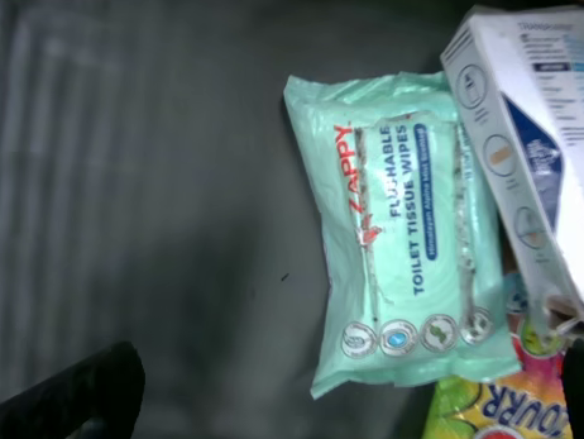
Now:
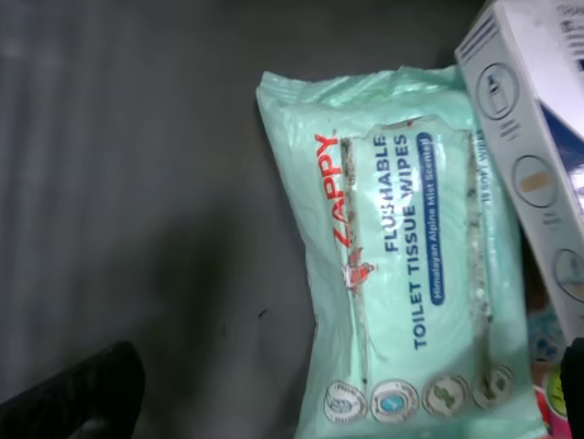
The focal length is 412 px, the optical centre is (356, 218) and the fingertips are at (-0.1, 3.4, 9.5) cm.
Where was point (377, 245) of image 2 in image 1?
[384, 211]
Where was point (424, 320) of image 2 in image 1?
[421, 271]
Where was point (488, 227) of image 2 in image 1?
[471, 198]
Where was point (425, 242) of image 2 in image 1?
[421, 209]
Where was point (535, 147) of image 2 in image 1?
[499, 128]
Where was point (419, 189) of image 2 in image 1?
[416, 167]
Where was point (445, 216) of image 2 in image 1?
[437, 190]
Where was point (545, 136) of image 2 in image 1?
[507, 119]
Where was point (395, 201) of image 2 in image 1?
[397, 177]
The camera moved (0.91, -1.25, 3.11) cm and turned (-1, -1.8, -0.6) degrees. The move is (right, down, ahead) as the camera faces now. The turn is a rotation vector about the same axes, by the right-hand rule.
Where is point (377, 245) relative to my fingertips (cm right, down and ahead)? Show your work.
Same point in image 1: (384, 211)
Lens distortion: small
With the camera's turn undone = (384, 211) rotated by (1, 1.8, 0.6) degrees = (397, 204)
Parallax in y = 204 - 245 = -41 px
Pixels from centre = 204 - 218 = -14 px
Depth = (focal length · move down - pixels from centre · move ahead) / parallax = (412 · (-1.25) - (-14) · 3.11) / (-41) = (-515 - (-43.54)) / (-41) = -471.46 / (-41) = 11.5 cm
Right of the camera = (x - centre x) · depth / focal length = (377 - 356) · 11.5 / 412 = 0.6 cm
Down from the camera = (y - centre y) · depth / focal length = (245 - 218) · 11.5 / 412 = 0.8 cm
From the fingertips = (right, down, depth) - fingertips = (0.6, 0.8, 11.5) - (-0.1, 3.4, 9.5) = (0.7, -2.6, 2.0) cm
Between the fingers? no
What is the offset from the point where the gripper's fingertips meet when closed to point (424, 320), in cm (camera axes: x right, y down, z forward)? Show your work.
Same point in image 1: (421, 271)
Lens distortion: small
With the camera's turn undone = (421, 271) rotated by (1, 1.8, 0.6) degrees = (434, 265)
Parallax in y = 265 - 320 = -55 px
Pixels from centre = 265 - 218 = 47 px
Depth = (focal length · move down - pixels from centre · move ahead) / parallax = (412 · (-1.25) - 47 · 3.11) / (-55) = (-515 - 146.17) / (-55) = -661.17 / (-55) = 12.0 cm
Right of the camera = (x - centre x) · depth / focal length = (424 - 356) · 12.0 / 412 = 2.0 cm
Down from the camera = (y - centre y) · depth / focal length = (320 - 218) · 12.0 / 412 = 3.0 cm
From the fingertips = (right, down, depth) - fingertips = (2.0, 3.0, 12.0) - (-0.1, 3.4, 9.5) = (2.1, -0.4, 2.5) cm
Between the fingers? no
